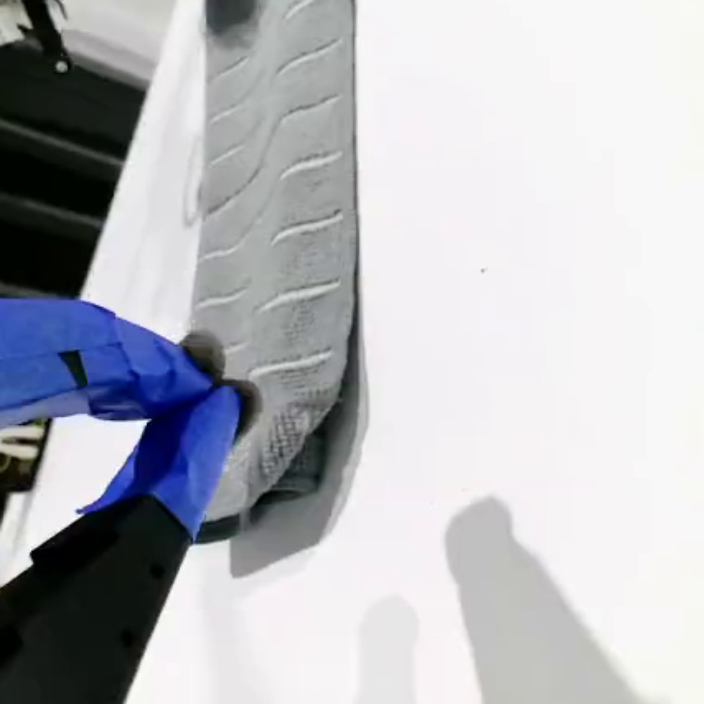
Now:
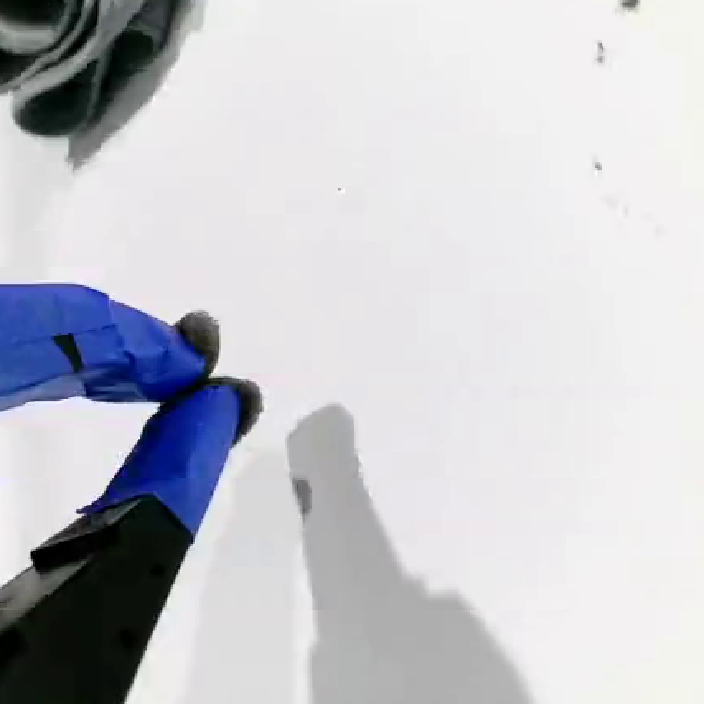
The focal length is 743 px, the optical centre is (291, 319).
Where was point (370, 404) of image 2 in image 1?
[585, 485]
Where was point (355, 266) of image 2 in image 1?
[536, 349]
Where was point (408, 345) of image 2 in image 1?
[612, 413]
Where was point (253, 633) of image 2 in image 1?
out of view
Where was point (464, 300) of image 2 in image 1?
[662, 352]
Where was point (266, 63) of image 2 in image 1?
[409, 196]
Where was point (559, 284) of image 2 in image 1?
out of view
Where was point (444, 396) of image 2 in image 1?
[666, 456]
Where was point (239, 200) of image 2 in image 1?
[407, 320]
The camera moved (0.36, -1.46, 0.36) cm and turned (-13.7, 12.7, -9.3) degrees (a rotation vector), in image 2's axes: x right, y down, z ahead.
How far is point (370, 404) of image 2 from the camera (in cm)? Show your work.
Same point in image 1: (585, 485)
Lens distortion: small
Corrected for the turn = (585, 485) rotated by (13.7, -12.7, 9.3) degrees = (388, 329)
Disparity in y = 329 - 404 = -75 px
Pixels from centre = 329 - 319 = 10 px
Depth = (focal length * move down - pixels from centre * move ahead) / disparity = (743 * (-1.46) - 10 * 0.36) / (-75) = (-1084.78 - 3.6) / (-75) = -1088.38 / (-75) = 14.5 cm
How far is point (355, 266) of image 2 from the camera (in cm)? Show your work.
Same point in image 1: (536, 349)
Lens distortion: small
Corrected for the turn = (536, 349) rotated by (13.7, -12.7, 9.3) degrees = (372, 197)
Disparity in y = 197 - 266 = -69 px
Pixels from centre = 197 - 319 = -122 px
Depth = (focal length * move down - pixels from centre * move ahead) / disparity = (743 * (-1.46) - (-122) * 0.36) / (-69) = (-1084.78 - (-43.92)) / (-69) = -1040.86 / (-69) = 15.1 cm
